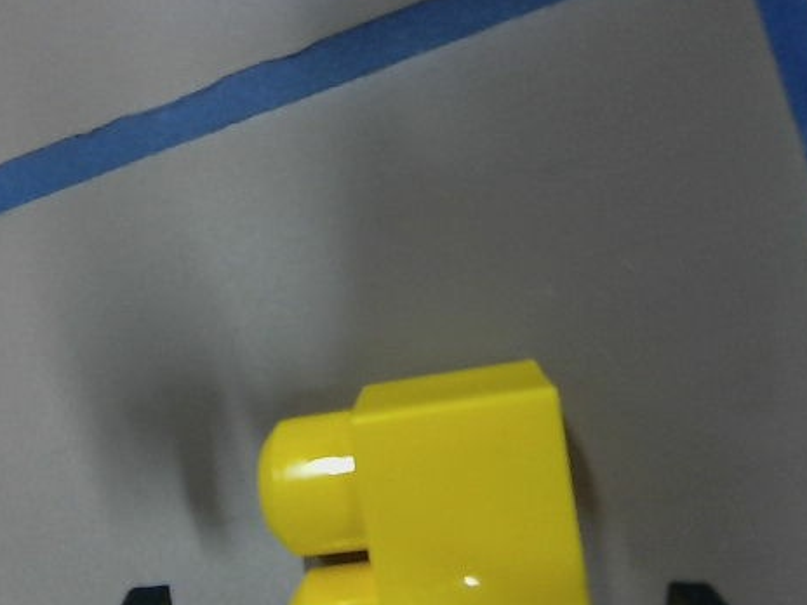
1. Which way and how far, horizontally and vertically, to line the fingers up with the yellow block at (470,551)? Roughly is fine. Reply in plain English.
1 cm right and 2 cm up.
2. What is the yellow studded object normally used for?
building things in play
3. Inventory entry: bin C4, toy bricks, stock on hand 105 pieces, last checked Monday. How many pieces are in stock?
There are 105 pieces in stock.
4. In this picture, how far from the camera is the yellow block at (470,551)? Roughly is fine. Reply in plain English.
Somewhere near 13 cm.
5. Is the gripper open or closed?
The gripper is open.
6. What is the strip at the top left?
a strip of blue tape
